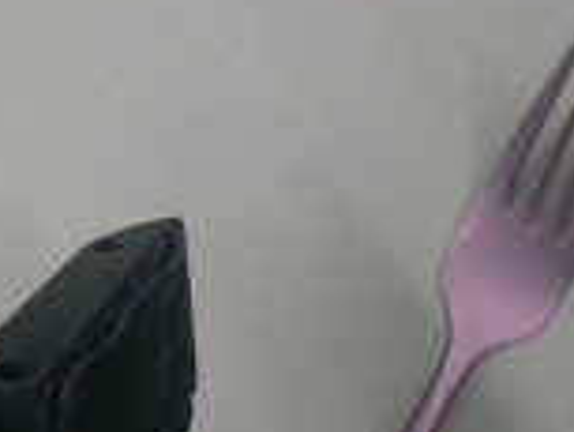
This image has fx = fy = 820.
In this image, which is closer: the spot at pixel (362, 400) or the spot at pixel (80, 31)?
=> the spot at pixel (362, 400)
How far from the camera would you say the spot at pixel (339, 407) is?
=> 6.2 inches
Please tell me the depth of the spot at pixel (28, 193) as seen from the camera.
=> 6.9 inches
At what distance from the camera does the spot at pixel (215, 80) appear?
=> 6.9 inches
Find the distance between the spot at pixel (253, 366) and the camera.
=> 6.4 inches
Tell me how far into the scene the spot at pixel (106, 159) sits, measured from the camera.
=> 6.9 inches
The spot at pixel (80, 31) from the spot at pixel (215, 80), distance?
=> 1.2 inches
